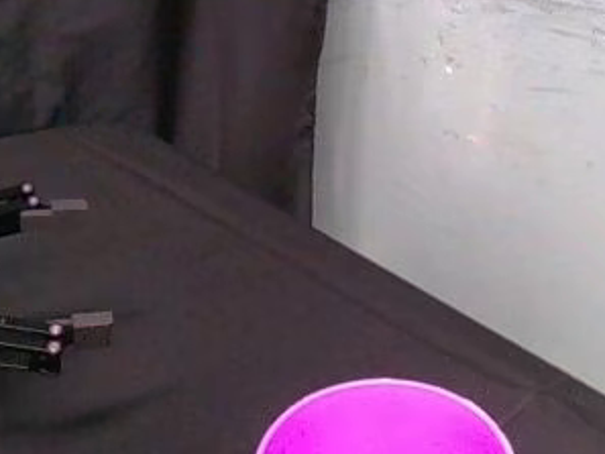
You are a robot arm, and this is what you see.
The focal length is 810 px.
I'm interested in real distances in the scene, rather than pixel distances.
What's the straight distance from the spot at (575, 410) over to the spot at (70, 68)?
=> 603mm
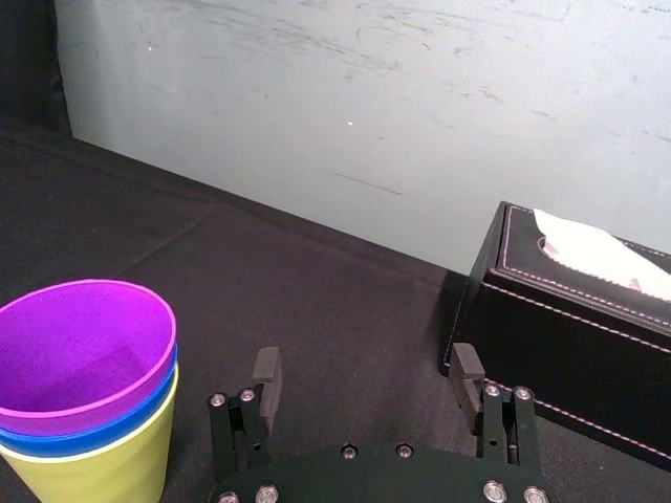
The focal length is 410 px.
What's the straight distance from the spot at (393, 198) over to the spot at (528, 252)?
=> 424mm
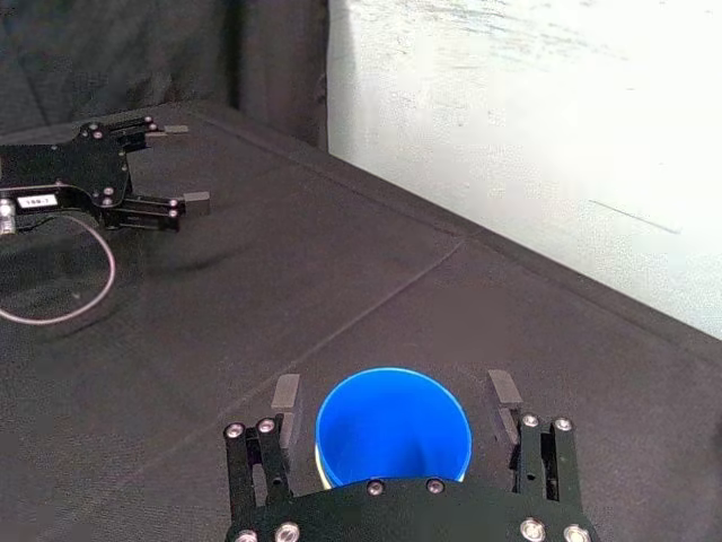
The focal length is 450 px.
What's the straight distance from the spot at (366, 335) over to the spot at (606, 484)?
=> 187mm
